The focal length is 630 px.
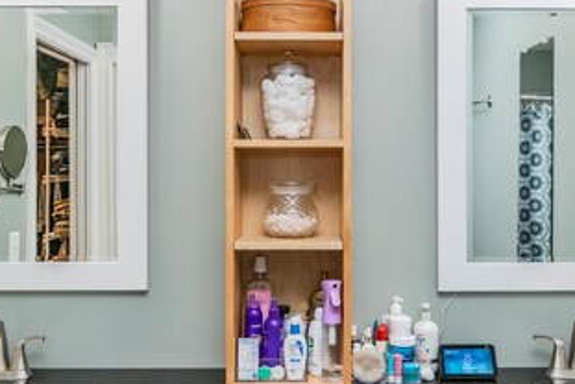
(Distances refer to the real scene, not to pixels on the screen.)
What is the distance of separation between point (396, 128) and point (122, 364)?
0.99 m

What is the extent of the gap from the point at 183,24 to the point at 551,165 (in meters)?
1.07

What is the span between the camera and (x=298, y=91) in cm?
158

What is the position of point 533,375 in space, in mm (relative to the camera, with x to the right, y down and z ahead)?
(655, 490, 1651)

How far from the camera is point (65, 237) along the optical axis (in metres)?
1.71

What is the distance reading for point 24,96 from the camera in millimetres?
1696

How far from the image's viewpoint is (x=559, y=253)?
1694 millimetres

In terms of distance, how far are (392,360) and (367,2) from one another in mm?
960

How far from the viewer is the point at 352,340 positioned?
62.2 inches

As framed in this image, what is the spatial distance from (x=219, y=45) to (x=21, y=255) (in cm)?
79

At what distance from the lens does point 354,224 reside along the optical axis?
172 centimetres

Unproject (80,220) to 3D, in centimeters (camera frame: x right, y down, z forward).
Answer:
(-56, 8, 171)

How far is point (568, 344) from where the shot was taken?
1.68m

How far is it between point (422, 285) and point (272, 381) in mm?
493

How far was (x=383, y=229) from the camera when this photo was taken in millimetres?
1724

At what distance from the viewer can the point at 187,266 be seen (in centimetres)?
173

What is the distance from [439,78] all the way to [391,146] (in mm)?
223

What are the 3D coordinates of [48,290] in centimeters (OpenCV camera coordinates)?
(-64, 27, 171)
